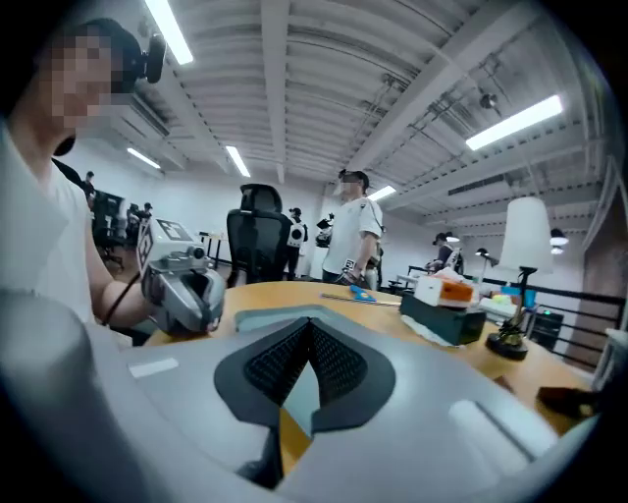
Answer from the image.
**Question:** Depth-wise, which is further back, the spot at pixel 297,383 or the spot at pixel 221,156?
**Answer:** The spot at pixel 221,156 is more distant.

**Question:** Determine whether the spot at pixel 419,340 is located at a distance greater than 0.11 m from the camera.
**Answer:** yes

**Question:** the depth at the spot at pixel 427,255 in m?
**Answer:** It's roughly 4.49 m from the lens.

**Question:** Of the spot at pixel 413,155 and the spot at pixel 213,252, which one is farther from the camera?
**Answer:** The spot at pixel 213,252, by depth.

**Question:** Give the depth of the spot at pixel 227,188 relative to the camera. I need it in m.
**Answer:** The spot at pixel 227,188 sits about 3.81 m away.

**Question:** How far apart, point to point, are the spot at pixel 221,156 and the spot at pixel 213,252 in m?
**Answer:** Looks like 2.58 m.

